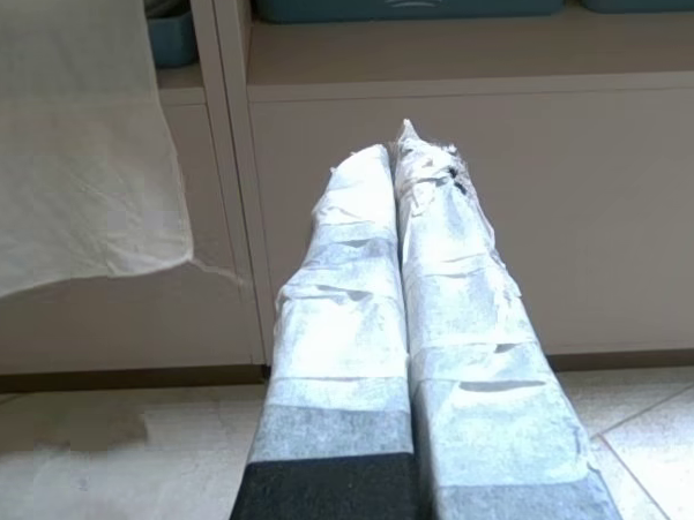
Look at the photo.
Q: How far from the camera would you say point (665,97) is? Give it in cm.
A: 55.6 centimeters
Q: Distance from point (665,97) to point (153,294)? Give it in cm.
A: 47.6 centimeters
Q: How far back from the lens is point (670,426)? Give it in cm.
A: 78.6 centimeters
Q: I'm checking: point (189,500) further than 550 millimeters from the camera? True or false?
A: True
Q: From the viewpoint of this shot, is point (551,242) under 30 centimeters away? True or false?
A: False
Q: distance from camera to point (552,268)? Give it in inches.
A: 27.2 inches
